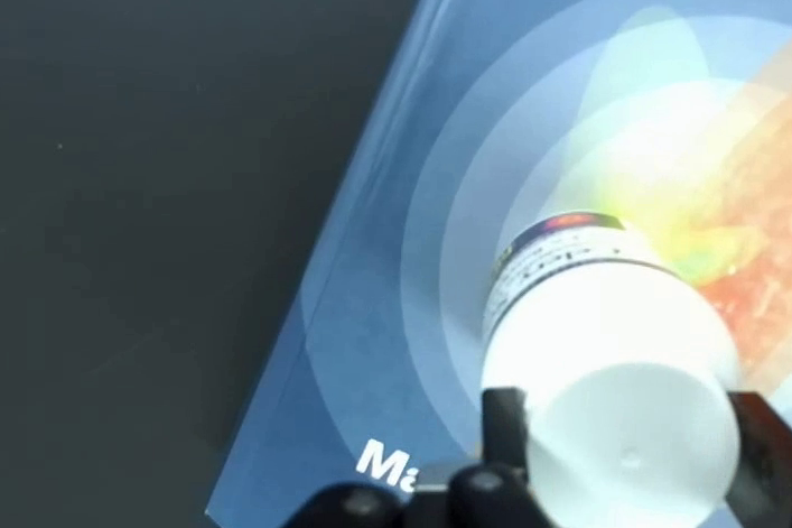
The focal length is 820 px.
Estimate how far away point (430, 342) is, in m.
0.250
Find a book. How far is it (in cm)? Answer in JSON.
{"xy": [341, 388], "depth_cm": 25.6}
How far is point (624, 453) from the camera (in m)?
0.154
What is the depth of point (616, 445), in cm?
15.4
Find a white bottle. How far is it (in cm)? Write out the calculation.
Position in the image: (608, 316)
Edge pixels: (481, 380), (737, 380)
Apparent size = 737 - 481 = 256 px
Physical size ≈ 5.4 cm
Distance = focal length × physical size / apparent size = 820 × 5.4 / 256 = 17.3 cm
